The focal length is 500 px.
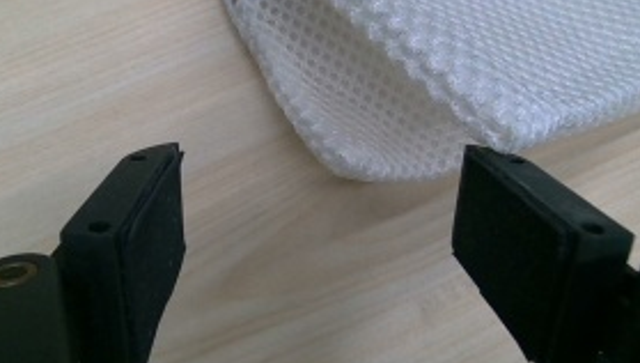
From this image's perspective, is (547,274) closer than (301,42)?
Yes

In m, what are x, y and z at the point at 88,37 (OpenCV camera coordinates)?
(-0.073, -0.045, 0.151)

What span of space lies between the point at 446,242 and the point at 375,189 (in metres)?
0.028

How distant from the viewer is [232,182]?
15.3 cm

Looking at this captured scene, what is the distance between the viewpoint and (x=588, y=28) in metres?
0.171

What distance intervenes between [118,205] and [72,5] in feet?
0.344

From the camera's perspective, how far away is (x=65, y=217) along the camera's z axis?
14.3cm

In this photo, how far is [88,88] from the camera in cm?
14.9

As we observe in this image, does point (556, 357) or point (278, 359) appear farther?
point (278, 359)

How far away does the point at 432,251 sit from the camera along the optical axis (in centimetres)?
16.1

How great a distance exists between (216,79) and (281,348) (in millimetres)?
85

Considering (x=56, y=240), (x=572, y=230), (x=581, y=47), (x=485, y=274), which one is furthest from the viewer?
(x=581, y=47)

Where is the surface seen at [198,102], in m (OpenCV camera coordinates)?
(-0.038, -0.025, 0.155)

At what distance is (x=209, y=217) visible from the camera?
5.92 inches

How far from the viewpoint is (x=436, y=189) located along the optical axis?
0.165 meters

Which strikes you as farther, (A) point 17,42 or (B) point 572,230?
(A) point 17,42

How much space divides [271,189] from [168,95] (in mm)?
44

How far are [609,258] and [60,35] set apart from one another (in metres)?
0.155

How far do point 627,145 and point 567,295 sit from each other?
5.02 inches

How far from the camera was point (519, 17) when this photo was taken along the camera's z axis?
0.168 meters

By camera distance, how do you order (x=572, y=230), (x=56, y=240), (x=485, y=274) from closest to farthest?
(x=572, y=230)
(x=485, y=274)
(x=56, y=240)

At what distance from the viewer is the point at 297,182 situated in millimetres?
157

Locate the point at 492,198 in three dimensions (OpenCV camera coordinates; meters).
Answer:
(0.032, 0.003, 0.096)
